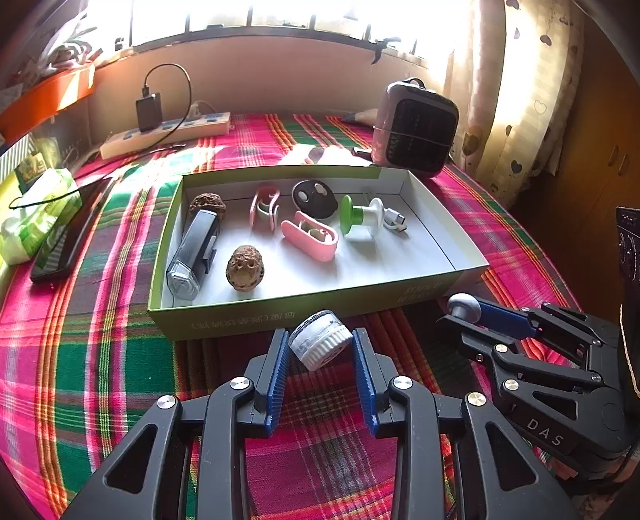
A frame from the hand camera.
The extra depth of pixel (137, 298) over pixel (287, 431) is 1.4 inches.
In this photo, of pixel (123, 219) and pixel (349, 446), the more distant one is pixel (123, 219).
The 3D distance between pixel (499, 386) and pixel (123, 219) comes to 12.6 inches.
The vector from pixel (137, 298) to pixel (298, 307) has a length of 4.8 inches.
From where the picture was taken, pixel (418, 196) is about 9.8 inches away.
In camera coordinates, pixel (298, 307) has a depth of 5.2 inches.
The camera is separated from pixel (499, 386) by 3.0 inches.
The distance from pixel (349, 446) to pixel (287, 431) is 1.4 inches.
